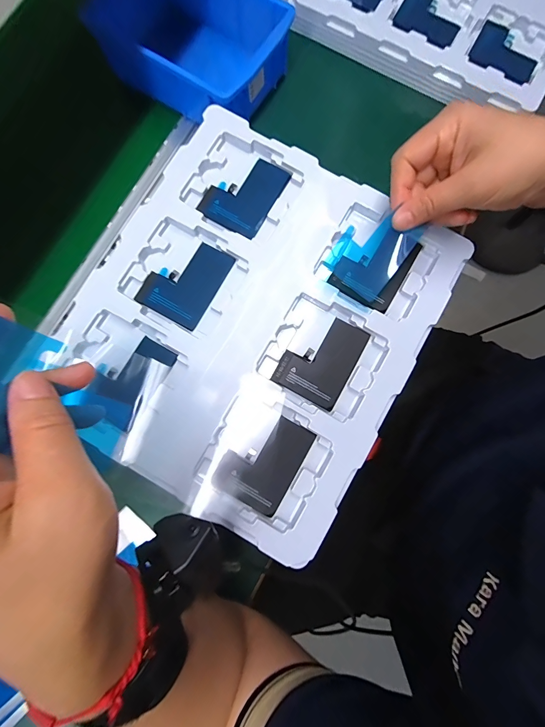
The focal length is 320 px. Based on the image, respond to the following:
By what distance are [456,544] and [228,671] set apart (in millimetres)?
186

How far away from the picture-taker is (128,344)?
28.3cm

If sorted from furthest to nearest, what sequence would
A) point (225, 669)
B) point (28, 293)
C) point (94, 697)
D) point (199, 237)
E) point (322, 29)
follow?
point (28, 293) > point (322, 29) > point (199, 237) > point (225, 669) > point (94, 697)

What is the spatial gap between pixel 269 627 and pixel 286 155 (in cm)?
42.3

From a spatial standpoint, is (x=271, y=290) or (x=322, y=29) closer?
(x=271, y=290)

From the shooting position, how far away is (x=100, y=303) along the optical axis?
277mm

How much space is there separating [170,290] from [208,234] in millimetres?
61

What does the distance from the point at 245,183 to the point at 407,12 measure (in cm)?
32.5

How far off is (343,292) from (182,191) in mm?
172

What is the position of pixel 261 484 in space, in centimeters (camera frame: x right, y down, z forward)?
(-0.9, 10.0, 26.8)

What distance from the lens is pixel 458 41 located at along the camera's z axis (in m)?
0.382

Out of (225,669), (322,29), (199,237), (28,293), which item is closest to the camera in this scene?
(225,669)

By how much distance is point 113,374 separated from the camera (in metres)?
0.278

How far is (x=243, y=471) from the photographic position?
269 mm

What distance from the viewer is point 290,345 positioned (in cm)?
28.5

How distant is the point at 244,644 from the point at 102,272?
0.325 metres

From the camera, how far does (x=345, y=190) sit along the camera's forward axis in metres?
0.299

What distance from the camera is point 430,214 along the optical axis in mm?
244

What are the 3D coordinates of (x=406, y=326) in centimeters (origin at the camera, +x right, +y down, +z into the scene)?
(11.6, -3.2, 28.2)

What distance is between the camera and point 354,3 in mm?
394

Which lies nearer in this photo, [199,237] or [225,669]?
[225,669]

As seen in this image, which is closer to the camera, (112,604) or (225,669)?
(112,604)

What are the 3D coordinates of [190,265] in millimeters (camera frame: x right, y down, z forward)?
(-75, -89, 295)
